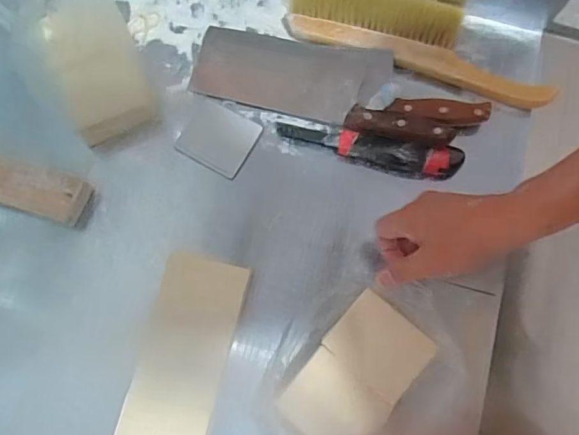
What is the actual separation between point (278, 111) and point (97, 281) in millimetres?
288

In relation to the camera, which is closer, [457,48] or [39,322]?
[39,322]

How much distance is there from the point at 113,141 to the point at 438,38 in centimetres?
43.0

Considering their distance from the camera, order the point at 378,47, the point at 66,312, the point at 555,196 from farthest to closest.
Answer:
the point at 378,47
the point at 66,312
the point at 555,196

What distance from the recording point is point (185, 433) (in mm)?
517

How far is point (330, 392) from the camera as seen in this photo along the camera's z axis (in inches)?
19.65

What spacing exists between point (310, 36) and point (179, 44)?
0.169 meters

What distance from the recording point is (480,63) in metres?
0.656

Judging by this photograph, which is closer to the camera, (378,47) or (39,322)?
(39,322)

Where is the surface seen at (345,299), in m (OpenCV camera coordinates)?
(0.062, 0.091, 0.559)

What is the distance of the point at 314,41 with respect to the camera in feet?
2.089

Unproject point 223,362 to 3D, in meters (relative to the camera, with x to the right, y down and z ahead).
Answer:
(-0.069, 0.153, 0.535)

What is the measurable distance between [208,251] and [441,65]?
1.184 ft

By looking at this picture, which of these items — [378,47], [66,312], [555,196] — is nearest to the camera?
[555,196]

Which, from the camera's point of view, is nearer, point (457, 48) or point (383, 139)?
point (383, 139)

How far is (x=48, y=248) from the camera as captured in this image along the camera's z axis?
58.6 centimetres

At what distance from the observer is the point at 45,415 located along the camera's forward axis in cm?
53.6

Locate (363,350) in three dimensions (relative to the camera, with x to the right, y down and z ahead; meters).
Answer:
(0.075, 0.134, 0.514)

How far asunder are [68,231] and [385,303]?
0.371 m

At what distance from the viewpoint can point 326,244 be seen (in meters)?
0.591

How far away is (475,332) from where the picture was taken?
20.91 inches

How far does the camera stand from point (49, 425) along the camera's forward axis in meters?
0.532

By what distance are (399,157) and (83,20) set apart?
1.293 feet
